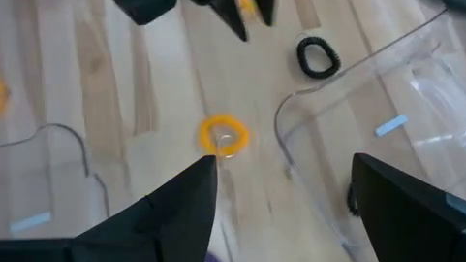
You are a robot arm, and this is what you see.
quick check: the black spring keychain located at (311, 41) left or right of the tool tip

I'd say right.

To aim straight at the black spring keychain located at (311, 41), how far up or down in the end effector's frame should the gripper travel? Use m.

Jog 0.010 metres up.

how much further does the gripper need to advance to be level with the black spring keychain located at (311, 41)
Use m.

Approx. 0.301 metres.

